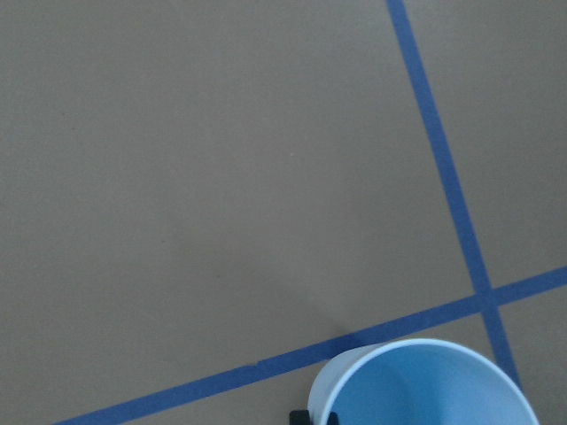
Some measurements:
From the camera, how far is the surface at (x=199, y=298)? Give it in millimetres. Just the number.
241

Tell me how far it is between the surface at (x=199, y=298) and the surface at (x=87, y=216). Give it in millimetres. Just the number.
82

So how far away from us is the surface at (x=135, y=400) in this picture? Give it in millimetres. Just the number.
234

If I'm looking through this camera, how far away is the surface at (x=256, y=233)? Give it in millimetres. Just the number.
245

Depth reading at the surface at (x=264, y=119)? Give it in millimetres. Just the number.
250

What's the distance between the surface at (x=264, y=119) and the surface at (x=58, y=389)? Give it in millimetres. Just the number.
196

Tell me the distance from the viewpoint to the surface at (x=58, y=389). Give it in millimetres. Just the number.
233

